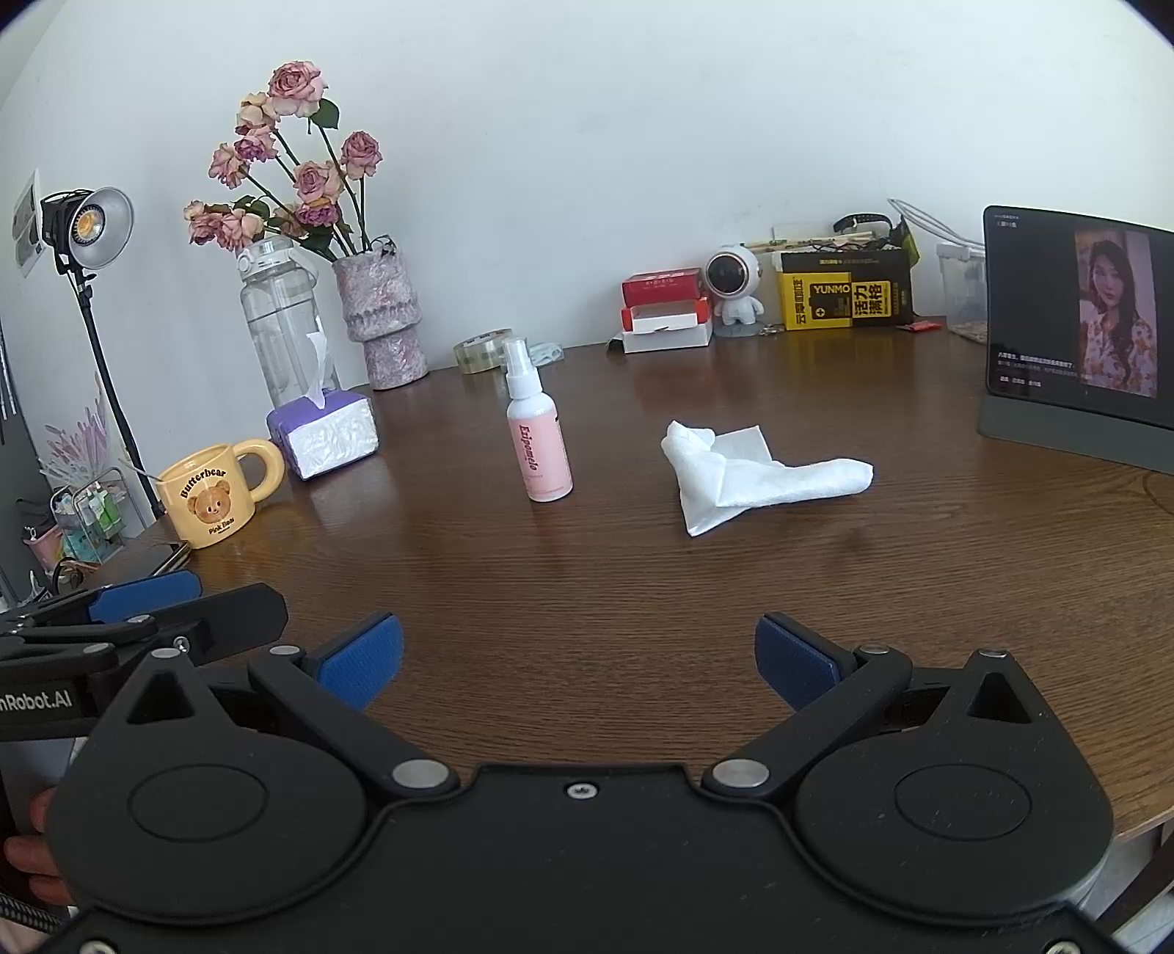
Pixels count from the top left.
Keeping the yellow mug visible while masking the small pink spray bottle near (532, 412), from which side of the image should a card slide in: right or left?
Right.
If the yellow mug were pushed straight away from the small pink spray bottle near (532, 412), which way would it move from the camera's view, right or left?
Left.
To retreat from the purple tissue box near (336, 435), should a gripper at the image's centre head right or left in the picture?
Right.
